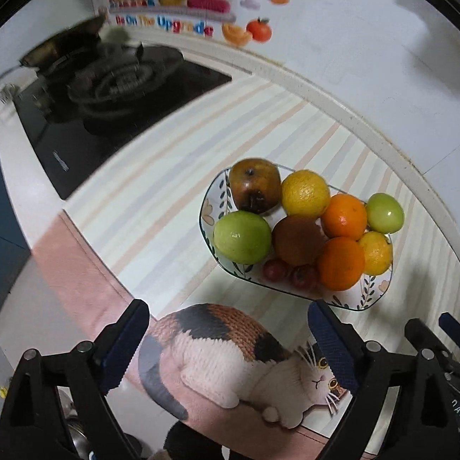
- What's the grasp width for the small red fruit seen at x=275, y=270? (in centimetres)
= 2.8
- Where along the depth axis is the small red fruit seen at x=275, y=270, counting from the camera? (in centimetres)
= 22.0
- Please give distance of the small red fruit seen at x=275, y=270 from the gas stove seen at x=108, y=105. (in centimetres)
= 40.5
- Which is nearest the camera out of the oval patterned plate and the gas stove?
= oval patterned plate
